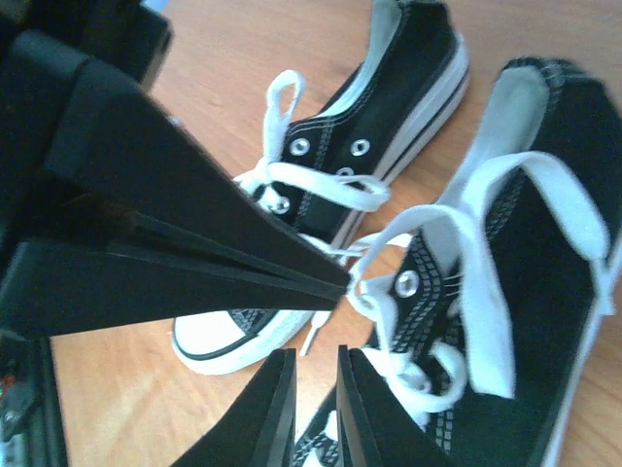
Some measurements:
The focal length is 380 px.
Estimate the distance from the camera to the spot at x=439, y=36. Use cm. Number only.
19.9
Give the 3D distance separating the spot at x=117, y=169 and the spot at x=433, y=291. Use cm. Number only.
10.4
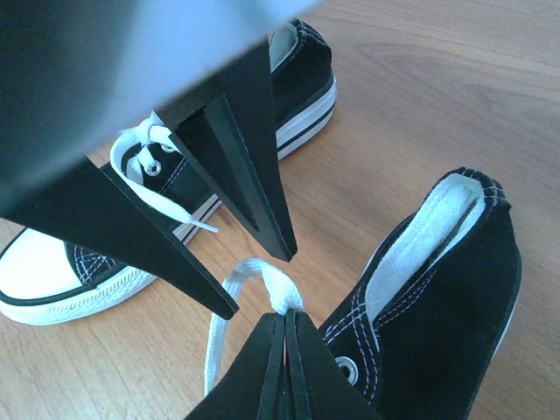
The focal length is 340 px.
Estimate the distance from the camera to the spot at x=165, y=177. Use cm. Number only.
20.8
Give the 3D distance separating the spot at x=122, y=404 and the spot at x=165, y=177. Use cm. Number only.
12.8
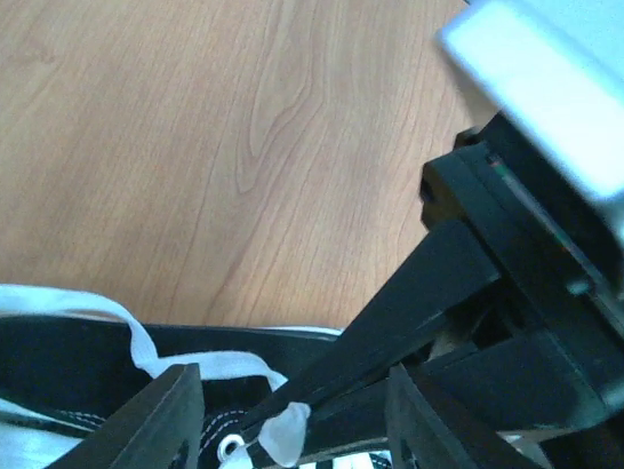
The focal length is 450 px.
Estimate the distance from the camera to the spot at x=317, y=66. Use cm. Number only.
31.8
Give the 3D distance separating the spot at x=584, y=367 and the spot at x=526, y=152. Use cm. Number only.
5.1
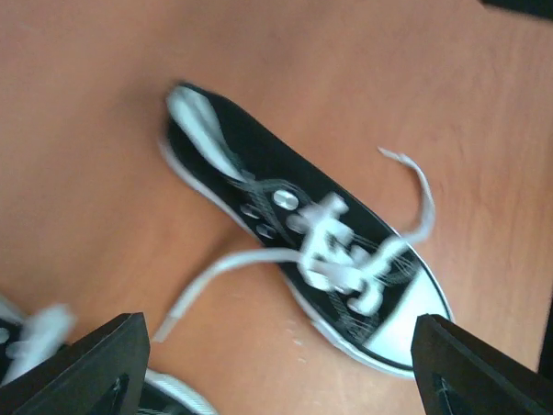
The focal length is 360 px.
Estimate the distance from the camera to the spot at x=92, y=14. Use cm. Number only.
27.5
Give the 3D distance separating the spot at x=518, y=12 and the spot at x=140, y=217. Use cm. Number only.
43.4
